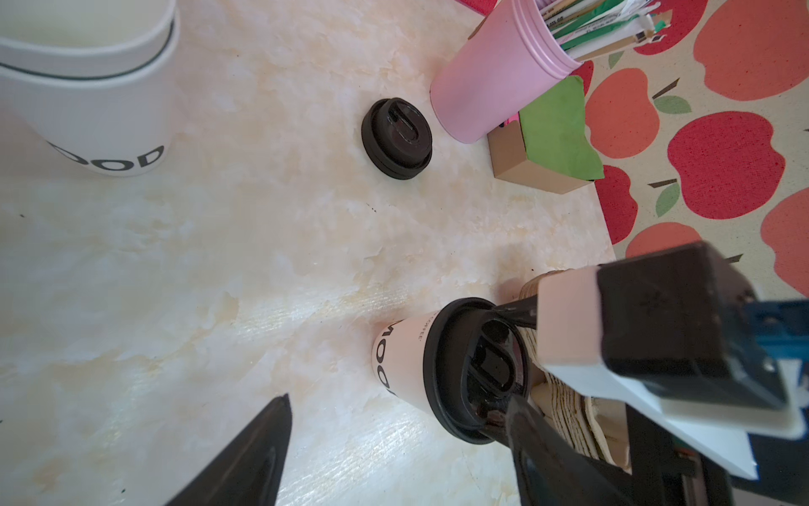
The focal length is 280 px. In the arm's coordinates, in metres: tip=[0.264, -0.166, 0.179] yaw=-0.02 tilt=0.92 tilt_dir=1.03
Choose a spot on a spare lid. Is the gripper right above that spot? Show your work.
Spare lid: at (395, 138)
Where the gripper would land: (286, 368)
Offset right in the image: about 0.084 m
Offset up in the image: about 0.216 m
Image right, in the arm's axes = (cos(yaw), sin(yaw)) = (cos(-0.02), sin(-0.02)) = (1.000, -0.020)
Image up, in the arm's axes = (-sin(yaw), cos(yaw)) = (0.020, 1.000)
Move = offset right * image right + offset up * image up = 0.084 * (1.000, -0.020) + 0.216 * (0.020, 1.000) = (0.088, 0.214) m
New position = tip + move = (0.264, -0.166) + (0.088, 0.214) = (0.352, 0.048) m
Distance to move = sqrt(0.088^2 + 0.214^2) = 0.231 m
Lined up (within 0.02 m)? 0.231 >= 0.02, so no
